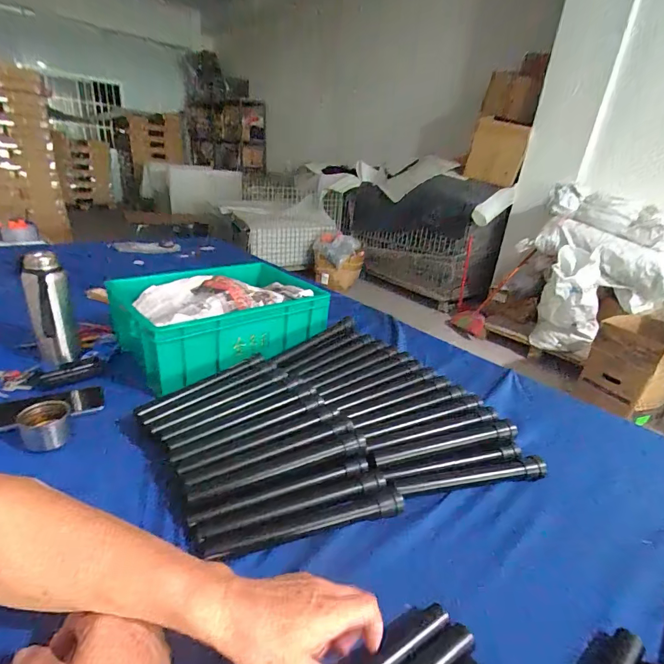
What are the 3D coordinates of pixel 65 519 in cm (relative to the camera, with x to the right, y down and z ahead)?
(-21.7, 15.2, 30.9)

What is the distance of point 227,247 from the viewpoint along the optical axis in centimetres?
163.9

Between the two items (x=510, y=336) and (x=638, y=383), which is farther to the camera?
(x=510, y=336)

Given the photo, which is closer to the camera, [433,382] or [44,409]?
[44,409]

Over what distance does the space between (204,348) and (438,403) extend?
0.431 m

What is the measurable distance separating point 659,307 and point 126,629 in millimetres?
2893

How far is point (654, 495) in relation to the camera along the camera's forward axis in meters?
0.561

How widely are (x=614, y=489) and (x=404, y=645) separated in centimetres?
42.4

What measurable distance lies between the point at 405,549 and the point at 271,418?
0.257m

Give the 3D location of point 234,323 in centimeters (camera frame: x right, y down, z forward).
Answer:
(-18.3, -1.6, 71.4)

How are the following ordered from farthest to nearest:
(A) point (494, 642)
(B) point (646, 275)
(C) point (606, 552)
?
1. (B) point (646, 275)
2. (C) point (606, 552)
3. (A) point (494, 642)

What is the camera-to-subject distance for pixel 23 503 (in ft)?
0.994

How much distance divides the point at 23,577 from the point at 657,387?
210.1 cm

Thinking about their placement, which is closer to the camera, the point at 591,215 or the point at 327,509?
the point at 327,509

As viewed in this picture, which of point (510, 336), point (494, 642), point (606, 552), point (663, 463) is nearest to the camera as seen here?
point (494, 642)

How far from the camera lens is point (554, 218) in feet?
7.935

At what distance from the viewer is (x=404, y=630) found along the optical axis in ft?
1.203

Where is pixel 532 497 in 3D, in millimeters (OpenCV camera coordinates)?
(288, 238, 547)

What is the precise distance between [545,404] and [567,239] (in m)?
1.996

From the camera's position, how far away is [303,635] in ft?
0.977

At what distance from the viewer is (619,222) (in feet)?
7.087

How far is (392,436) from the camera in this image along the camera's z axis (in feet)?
1.931

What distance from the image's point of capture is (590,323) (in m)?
2.126
